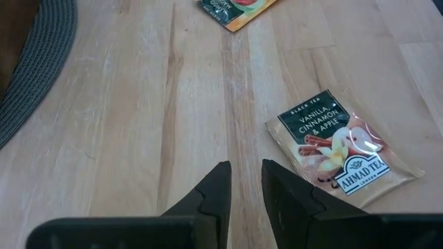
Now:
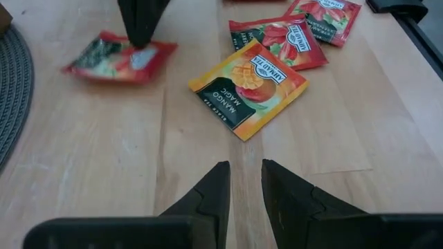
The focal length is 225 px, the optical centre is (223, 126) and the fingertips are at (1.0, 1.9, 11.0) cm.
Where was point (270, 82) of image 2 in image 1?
out of view
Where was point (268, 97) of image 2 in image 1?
[254, 1]
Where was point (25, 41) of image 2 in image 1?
out of view
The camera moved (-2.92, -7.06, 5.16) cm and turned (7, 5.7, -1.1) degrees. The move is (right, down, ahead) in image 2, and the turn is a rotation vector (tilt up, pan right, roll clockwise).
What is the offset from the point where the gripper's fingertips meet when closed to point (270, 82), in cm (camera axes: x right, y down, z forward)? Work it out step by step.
Match in image 1: out of view, so can't triangulate
Depth ≈ 17.4 cm
Right of the camera = (x - centre x) * depth / focal length = (270 - 223) * 17.4 / 225 = 3.6 cm
Down from the camera = (y - centre y) * depth / focal length = (82 - 126) * 17.4 / 225 = -3.4 cm
Offset = (right, down, depth) - fingertips = (3.6, -3.4, 17.4) - (1.0, 1.9, 11.0) = (2.6, -5.3, 6.4) cm
Between the fingers? no
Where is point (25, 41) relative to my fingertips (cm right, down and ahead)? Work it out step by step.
Match in image 1: out of view, so can't triangulate
Depth ≈ 20.8 cm
Right of the camera ≈ -18.5 cm
Down from the camera ≈ -8.0 cm
Offset = (right, down, depth) - fingertips = (-18.5, -8.0, 20.8) - (1.0, 1.9, 11.0) = (-19.5, -9.9, 9.8) cm
Between the fingers? no
